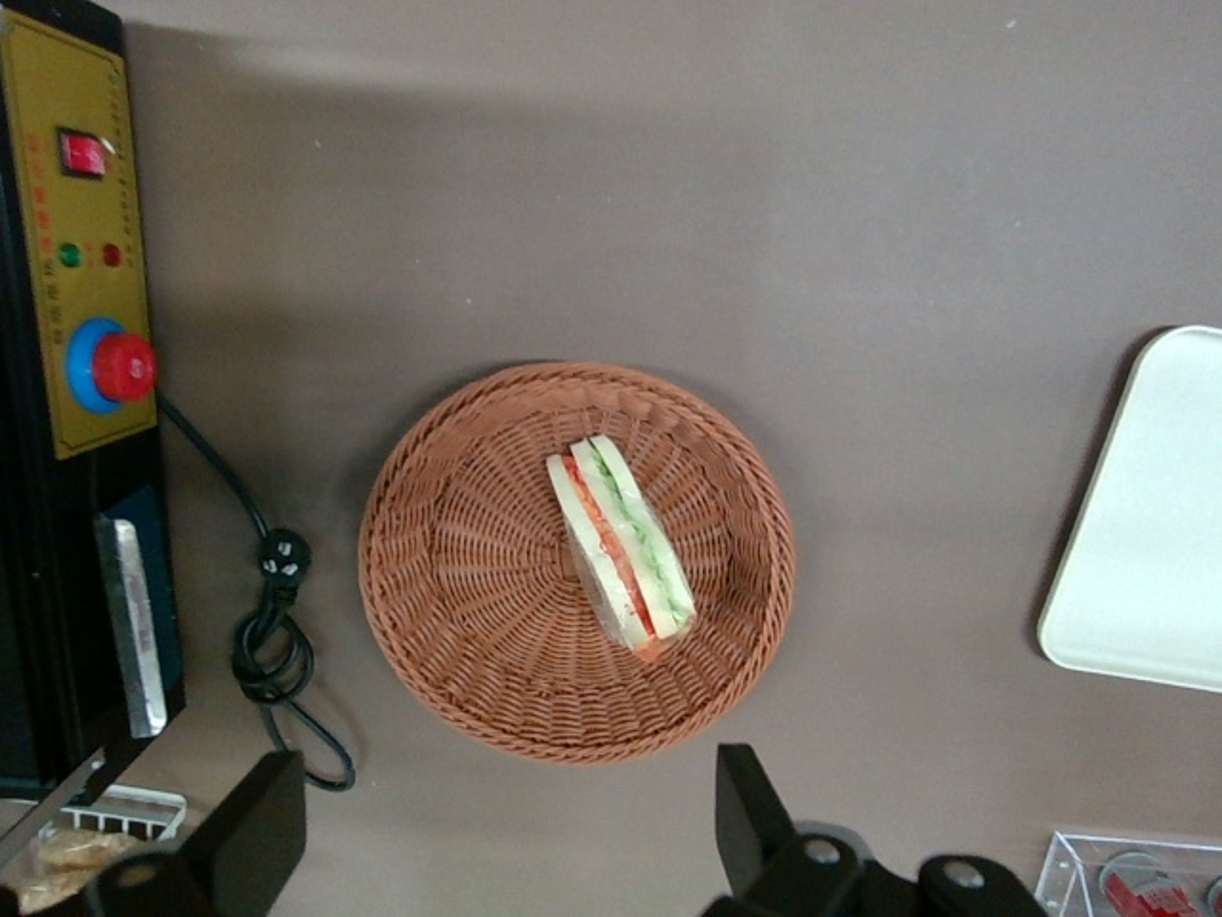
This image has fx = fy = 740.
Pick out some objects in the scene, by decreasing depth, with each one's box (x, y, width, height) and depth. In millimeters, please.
1. white tray: [1039, 327, 183, 365], 556 mm
2. round wicker basket: [359, 363, 435, 401], 549 mm
3. sandwich: [546, 436, 149, 225], 437 mm

